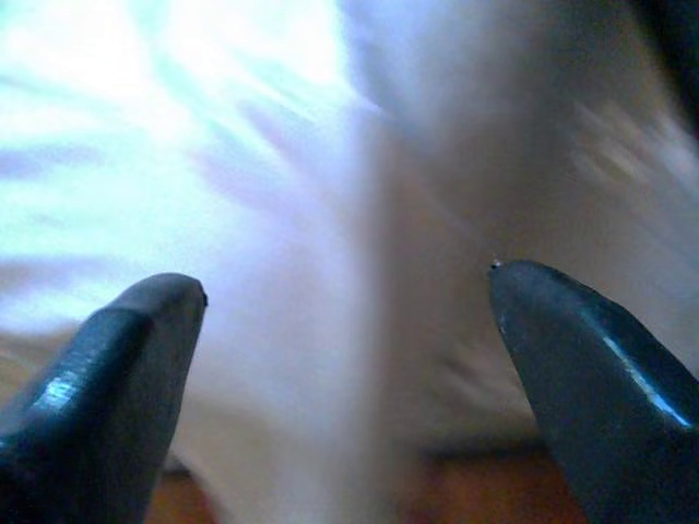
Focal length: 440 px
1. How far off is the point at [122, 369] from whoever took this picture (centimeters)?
That's 6.3cm.
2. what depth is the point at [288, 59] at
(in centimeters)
I'd estimate 18.5cm.
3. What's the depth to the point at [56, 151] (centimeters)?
Its depth is about 19.6cm.
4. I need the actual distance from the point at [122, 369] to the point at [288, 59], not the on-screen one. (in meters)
0.158m or so.
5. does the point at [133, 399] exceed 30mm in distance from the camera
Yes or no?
yes
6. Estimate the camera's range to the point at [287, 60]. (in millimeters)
It's roughly 185mm from the lens.
